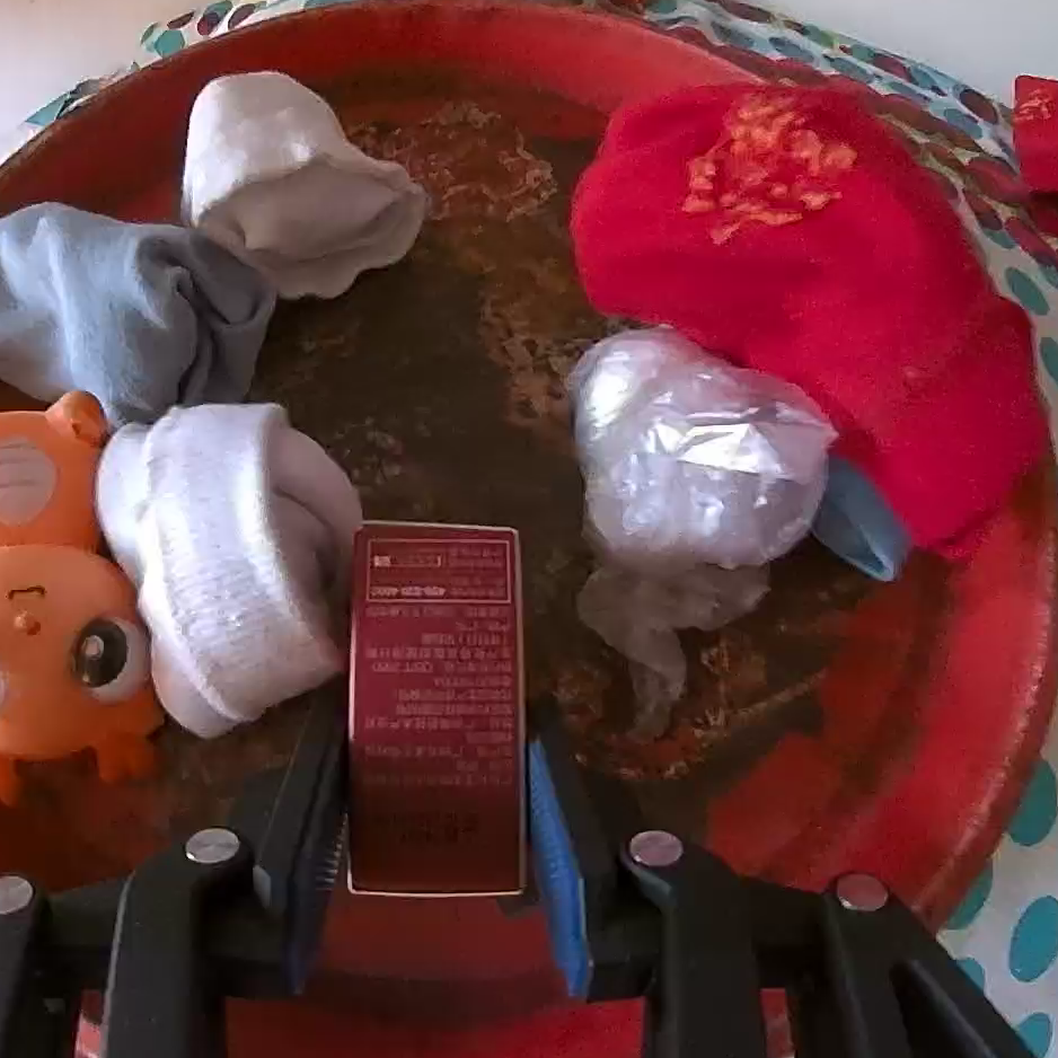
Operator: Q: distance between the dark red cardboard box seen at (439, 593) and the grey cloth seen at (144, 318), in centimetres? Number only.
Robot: 9.1
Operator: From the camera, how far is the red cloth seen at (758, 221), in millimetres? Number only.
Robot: 98
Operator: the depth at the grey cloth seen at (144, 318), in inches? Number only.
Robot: 5.4
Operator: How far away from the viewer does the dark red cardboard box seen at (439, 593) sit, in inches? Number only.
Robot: 4.3
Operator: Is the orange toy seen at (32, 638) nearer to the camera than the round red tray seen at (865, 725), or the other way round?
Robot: orange toy
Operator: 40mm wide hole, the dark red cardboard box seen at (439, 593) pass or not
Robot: yep
